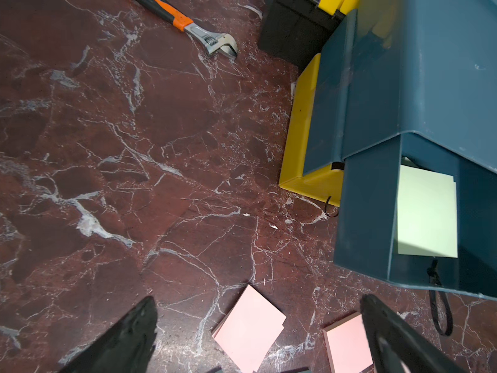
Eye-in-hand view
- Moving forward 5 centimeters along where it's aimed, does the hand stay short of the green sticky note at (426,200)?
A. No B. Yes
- B.
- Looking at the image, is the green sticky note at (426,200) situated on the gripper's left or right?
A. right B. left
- A.
